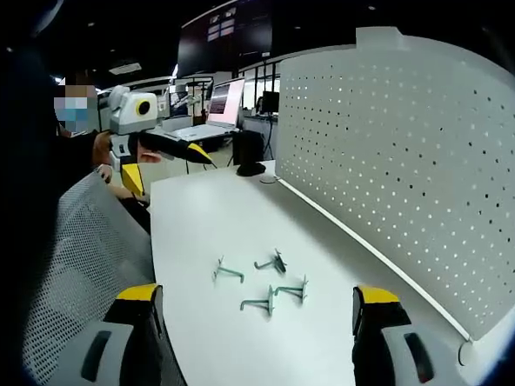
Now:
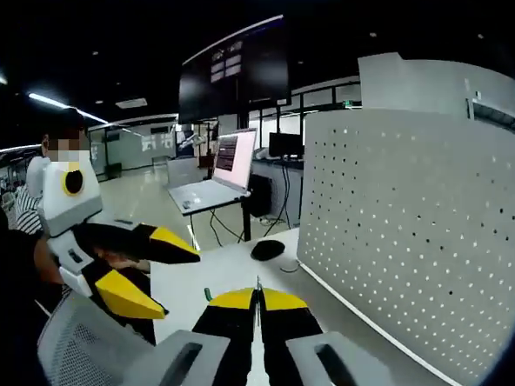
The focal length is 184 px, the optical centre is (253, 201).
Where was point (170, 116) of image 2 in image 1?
[163, 78]
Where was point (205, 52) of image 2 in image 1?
[204, 16]
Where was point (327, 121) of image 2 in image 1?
[295, 63]
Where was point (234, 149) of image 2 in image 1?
[226, 96]
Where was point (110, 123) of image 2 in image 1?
[102, 90]
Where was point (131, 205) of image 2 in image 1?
hidden
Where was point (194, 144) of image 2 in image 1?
[188, 104]
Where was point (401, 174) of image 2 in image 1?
[342, 90]
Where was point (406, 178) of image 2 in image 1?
[346, 93]
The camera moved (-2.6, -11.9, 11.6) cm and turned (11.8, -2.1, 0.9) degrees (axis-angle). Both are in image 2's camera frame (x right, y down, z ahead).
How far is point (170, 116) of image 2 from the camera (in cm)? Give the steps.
In image 1: (163, 78)
Lens distortion: too large to triangulate
Depth ≈ 477.6 cm
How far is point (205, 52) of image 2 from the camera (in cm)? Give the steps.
In image 1: (204, 16)
Lens distortion: too large to triangulate
Depth ≈ 59.8 cm
